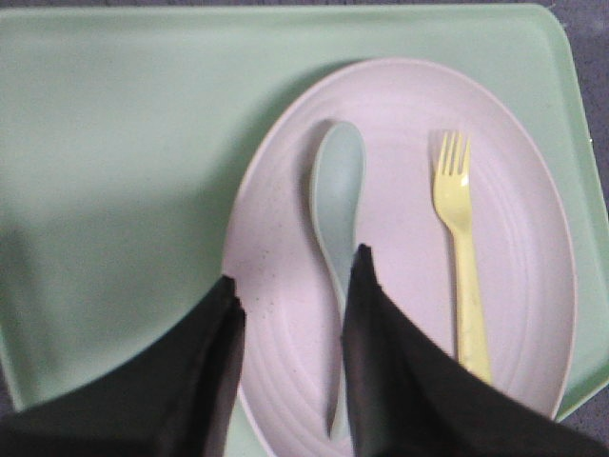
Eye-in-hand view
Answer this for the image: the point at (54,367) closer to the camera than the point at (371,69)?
yep

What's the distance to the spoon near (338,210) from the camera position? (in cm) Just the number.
22.2

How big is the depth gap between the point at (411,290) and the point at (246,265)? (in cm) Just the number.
6.2

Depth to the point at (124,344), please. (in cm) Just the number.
18.3

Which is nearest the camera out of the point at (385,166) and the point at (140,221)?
point at (140,221)

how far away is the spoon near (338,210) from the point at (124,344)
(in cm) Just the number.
10.8

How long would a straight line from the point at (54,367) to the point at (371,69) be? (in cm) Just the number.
18.2

